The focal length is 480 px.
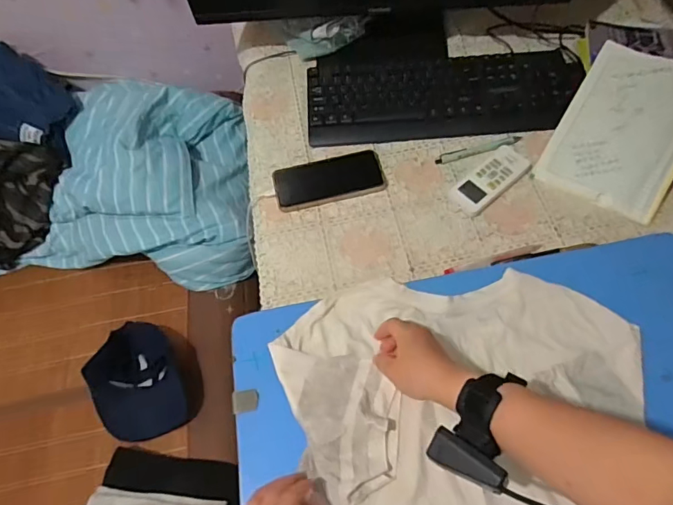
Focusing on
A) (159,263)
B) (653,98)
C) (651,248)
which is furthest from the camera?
(159,263)

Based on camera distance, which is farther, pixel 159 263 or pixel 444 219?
pixel 159 263

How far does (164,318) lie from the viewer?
1057mm

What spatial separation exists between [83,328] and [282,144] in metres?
0.616

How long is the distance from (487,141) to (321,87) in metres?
0.290

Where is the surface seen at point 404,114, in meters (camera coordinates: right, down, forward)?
(0.112, -0.226, 0.783)

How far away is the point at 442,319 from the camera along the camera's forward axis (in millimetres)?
590

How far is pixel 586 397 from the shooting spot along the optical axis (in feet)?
1.751

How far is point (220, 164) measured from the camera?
1.136m

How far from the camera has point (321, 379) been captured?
56.0 cm

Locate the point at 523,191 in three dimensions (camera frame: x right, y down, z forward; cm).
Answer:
(28.3, -9.2, 71.1)

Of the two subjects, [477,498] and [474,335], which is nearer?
[477,498]

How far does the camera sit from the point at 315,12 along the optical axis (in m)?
0.890

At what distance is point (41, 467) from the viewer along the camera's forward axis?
0.939 m

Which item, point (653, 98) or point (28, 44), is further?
point (28, 44)

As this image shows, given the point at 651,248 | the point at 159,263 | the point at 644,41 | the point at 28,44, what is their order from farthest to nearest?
the point at 28,44 > the point at 159,263 > the point at 644,41 > the point at 651,248

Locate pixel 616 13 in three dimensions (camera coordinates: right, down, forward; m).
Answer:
(0.541, -0.461, 0.893)

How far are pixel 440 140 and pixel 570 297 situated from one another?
327mm

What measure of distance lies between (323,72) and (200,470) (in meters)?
0.721

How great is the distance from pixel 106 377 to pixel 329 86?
676mm

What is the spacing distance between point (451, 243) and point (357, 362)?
0.227 m

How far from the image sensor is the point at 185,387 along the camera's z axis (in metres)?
0.949

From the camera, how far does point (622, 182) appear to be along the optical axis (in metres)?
0.672
